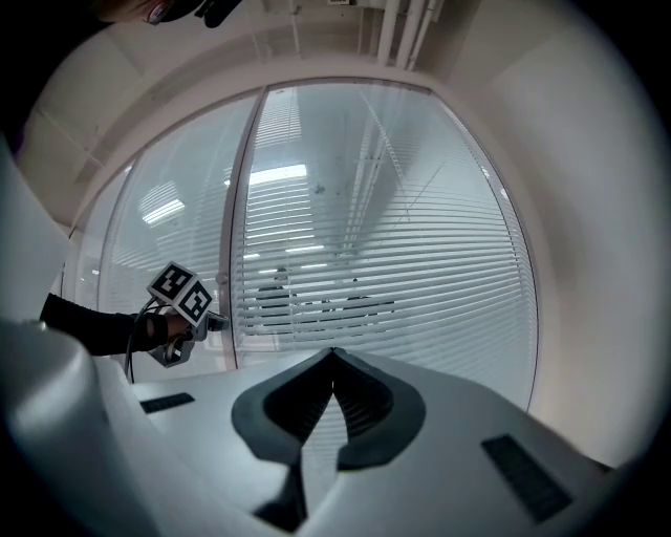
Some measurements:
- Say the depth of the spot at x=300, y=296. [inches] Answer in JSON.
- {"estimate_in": 14.9}
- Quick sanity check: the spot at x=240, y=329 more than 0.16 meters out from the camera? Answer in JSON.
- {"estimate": true}
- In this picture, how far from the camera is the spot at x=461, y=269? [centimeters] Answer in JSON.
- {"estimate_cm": 38.8}
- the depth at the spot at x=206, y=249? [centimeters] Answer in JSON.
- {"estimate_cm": 40.8}
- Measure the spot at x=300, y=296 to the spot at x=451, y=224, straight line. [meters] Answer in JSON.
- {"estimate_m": 0.487}
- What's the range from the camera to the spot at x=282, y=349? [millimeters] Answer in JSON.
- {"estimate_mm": 353}
